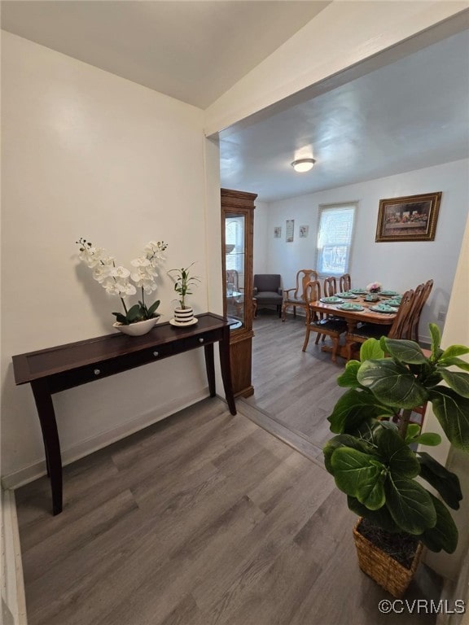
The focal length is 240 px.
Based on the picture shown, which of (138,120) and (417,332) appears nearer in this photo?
(138,120)

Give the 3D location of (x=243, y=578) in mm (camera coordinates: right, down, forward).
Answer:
(38, 1167, 1065)

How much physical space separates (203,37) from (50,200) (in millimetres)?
1133

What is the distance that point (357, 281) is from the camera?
169 inches

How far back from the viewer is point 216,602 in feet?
3.25

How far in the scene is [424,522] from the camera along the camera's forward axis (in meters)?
0.68

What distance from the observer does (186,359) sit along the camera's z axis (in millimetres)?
2072

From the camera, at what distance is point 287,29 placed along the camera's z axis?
118 cm

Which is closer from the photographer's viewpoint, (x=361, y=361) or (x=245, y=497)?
(x=361, y=361)

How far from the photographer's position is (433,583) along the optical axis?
1.03 m

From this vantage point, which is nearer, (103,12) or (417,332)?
(103,12)

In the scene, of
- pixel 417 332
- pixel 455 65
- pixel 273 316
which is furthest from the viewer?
pixel 273 316

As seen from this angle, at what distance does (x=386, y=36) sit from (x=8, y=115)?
1696mm

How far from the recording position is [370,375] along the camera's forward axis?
0.73 metres

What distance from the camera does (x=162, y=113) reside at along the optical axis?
1617mm

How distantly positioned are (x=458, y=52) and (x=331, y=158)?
1.61 metres

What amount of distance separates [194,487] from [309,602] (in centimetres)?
73

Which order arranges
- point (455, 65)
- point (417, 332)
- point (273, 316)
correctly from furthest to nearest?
point (273, 316), point (417, 332), point (455, 65)

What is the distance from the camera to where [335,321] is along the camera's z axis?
10.7 feet

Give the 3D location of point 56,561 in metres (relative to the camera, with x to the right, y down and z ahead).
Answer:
(-0.82, 1.15, 1.12)

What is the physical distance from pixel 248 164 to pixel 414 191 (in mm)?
2459

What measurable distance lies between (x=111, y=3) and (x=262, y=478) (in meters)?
2.47

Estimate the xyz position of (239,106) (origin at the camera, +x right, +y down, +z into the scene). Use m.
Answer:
(0.03, -1.28, 1.51)
